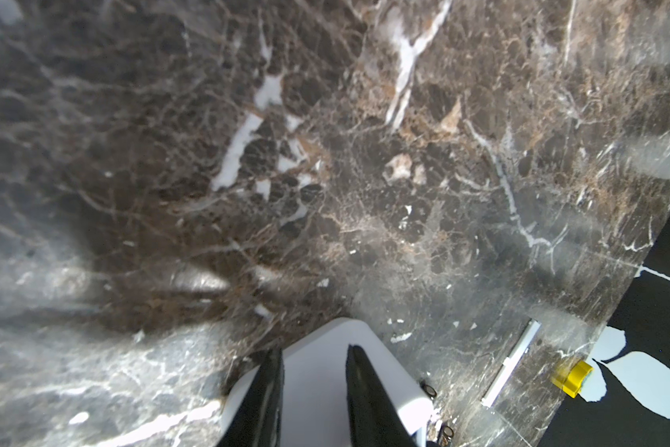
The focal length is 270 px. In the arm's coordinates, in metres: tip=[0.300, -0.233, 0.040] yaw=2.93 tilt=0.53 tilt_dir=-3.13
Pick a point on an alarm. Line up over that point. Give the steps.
Alarm: pixel (315, 388)
Spot straight below the gripper: (282, 314)
Offset right in the image ≈ 0.000 m
Offset up in the image ≈ -0.011 m
Image right, in the arm's axes = (cos(yaw), sin(yaw)) = (cos(2.93), sin(2.93)) = (-0.978, 0.210)
Image up, in the arm's axes = (-sin(yaw), cos(yaw)) = (-0.210, -0.978)
Move = offset right × image right + offset up × image up = 0.000 × (-0.978, 0.210) + (-0.011) × (-0.210, -0.978) = (0.002, 0.011) m
Goal = tip + move = (0.300, -0.233) + (0.002, 0.011) = (0.302, -0.222) m
Distance to move = √(0.002² + 0.011²) = 0.011 m
Already lined up (within 0.02 m)? 0.011 < 0.02, so yes
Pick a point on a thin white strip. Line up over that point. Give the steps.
Thin white strip: pixel (510, 363)
Spot straight below the gripper: (282, 314)
Offset right in the image ≈ 0.241 m
Offset up in the image ≈ -0.154 m
Image right, in the arm's axes = (cos(yaw), sin(yaw)) = (cos(2.93), sin(2.93)) = (-0.978, 0.210)
Image up, in the arm's axes = (-sin(yaw), cos(yaw)) = (-0.210, -0.978)
Move = offset right × image right + offset up × image up = 0.241 × (-0.978, 0.210) + (-0.154) × (-0.210, -0.978) = (-0.203, 0.201) m
Goal = tip + move = (0.300, -0.233) + (-0.203, 0.201) = (0.097, -0.032) m
Distance to move = √((-0.203)² + 0.201²) = 0.286 m
Already lined up (within 0.02 m)? 0.286 ≥ 0.02, so no
